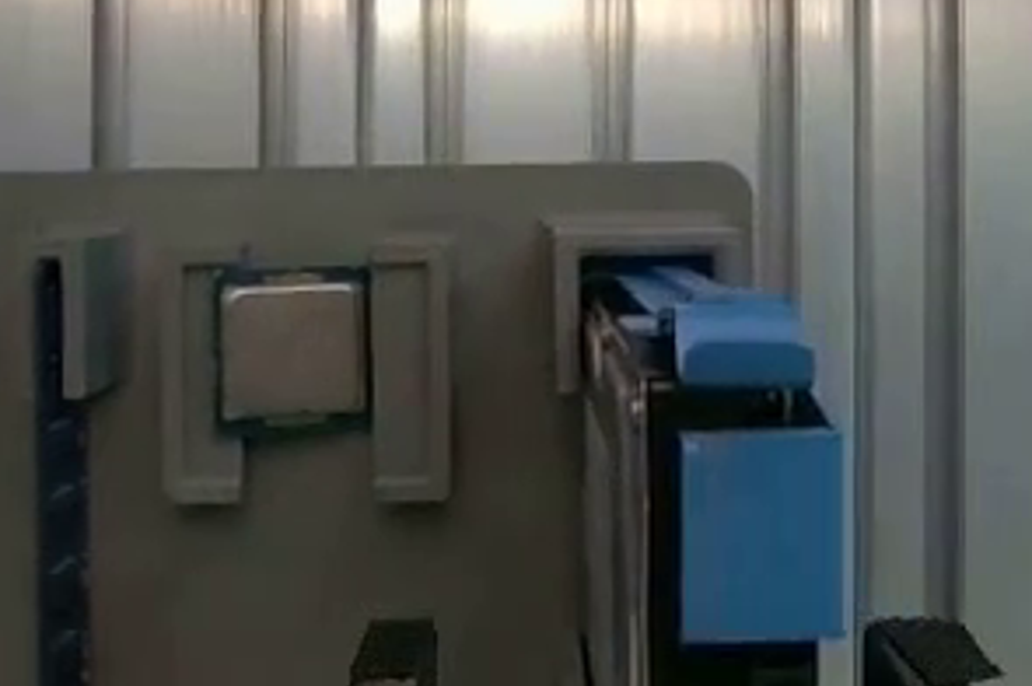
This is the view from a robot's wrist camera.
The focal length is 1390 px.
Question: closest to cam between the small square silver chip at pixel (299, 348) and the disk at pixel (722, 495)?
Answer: the disk

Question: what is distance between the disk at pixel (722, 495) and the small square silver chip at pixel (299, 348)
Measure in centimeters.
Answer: 16.1 centimeters

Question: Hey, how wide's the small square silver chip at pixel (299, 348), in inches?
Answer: 1.3 inches

